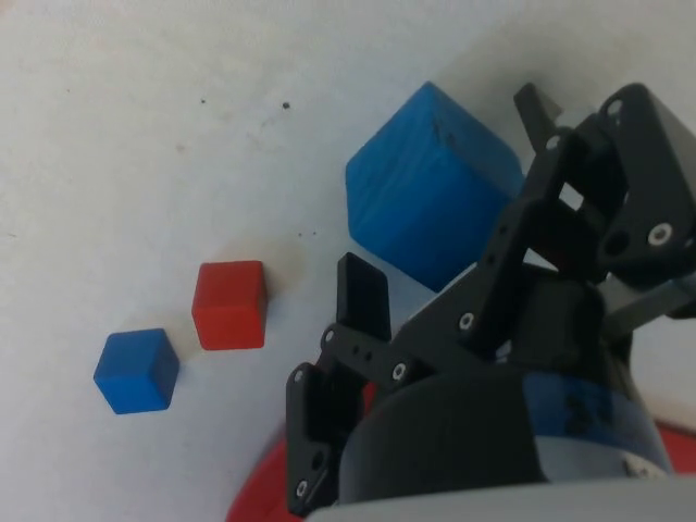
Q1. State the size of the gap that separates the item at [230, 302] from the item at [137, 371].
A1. 0.033 m

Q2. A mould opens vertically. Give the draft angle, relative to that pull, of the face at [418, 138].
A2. 2 degrees

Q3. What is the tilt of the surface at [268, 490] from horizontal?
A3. 5 degrees

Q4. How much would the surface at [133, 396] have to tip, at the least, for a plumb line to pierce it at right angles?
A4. 3 degrees

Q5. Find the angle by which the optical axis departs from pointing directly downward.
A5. 42 degrees

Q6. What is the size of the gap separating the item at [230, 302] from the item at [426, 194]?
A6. 0.066 m

